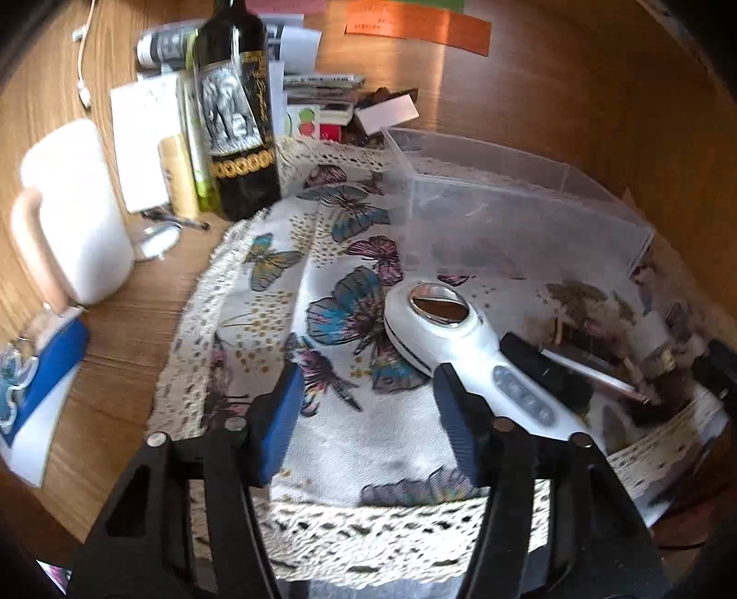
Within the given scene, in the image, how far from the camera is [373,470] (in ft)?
0.327

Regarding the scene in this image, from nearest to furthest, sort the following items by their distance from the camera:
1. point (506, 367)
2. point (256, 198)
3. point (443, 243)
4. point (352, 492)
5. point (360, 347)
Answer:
point (352, 492), point (506, 367), point (360, 347), point (443, 243), point (256, 198)

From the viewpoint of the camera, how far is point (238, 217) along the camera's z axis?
0.812 feet

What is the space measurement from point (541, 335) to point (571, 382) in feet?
0.152

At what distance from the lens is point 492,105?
1.070ft

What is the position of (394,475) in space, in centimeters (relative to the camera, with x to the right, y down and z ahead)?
(1.0, 7.2, 9.8)

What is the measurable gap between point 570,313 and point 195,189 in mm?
374

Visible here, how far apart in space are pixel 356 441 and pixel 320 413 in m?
0.021

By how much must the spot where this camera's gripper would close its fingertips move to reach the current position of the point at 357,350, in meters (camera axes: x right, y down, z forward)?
(-0.006, -0.008, 0.014)

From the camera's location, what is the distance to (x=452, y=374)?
0.324 feet

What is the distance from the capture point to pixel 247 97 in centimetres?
17.4

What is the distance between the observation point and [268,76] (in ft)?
0.604

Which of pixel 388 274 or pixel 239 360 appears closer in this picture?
pixel 239 360

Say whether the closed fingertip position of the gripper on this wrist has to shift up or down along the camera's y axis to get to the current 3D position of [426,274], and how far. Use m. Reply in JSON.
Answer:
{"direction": "up", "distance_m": 0.051}

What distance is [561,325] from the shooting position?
151 millimetres

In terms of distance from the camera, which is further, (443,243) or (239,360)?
(443,243)

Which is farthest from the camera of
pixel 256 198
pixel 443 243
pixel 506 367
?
pixel 256 198

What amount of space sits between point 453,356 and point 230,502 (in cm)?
10.5

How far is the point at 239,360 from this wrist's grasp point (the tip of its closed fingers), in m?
0.065

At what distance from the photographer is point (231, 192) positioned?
228 millimetres

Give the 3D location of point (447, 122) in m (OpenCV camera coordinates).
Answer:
(0.116, -0.261, 0.351)

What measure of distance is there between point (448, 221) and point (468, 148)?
0.171 metres

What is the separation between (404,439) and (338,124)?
11.69 inches

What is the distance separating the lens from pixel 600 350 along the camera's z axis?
0.137 metres

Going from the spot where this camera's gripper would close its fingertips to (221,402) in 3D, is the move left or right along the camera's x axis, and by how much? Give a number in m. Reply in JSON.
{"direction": "left", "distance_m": 0.070}

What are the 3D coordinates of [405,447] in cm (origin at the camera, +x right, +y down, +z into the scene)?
(1.6, 6.4, 10.8)

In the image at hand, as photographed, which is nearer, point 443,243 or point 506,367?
point 506,367
